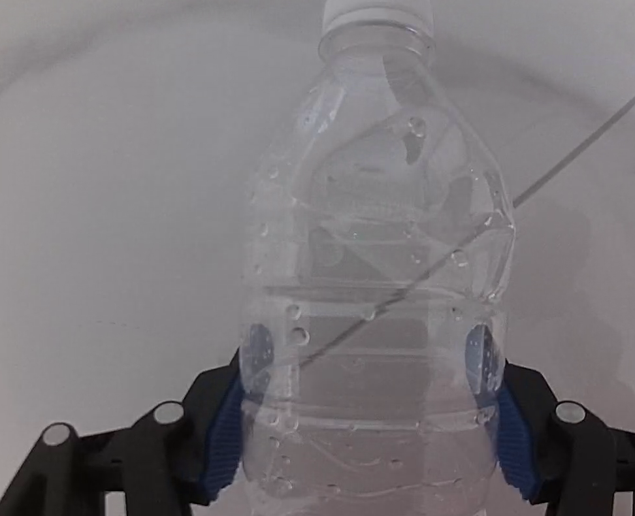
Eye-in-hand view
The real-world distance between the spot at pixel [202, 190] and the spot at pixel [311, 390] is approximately 9 cm.
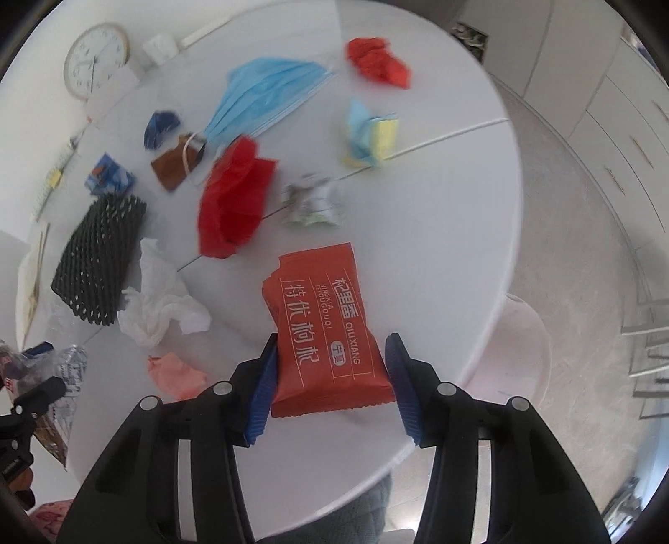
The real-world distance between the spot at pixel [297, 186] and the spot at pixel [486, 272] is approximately 14 cm.
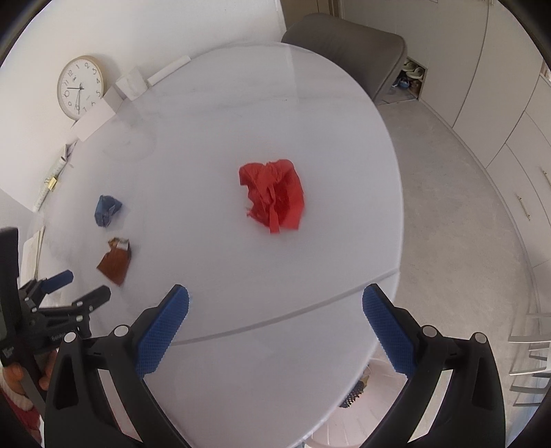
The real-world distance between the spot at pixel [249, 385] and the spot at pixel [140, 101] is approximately 72 cm.
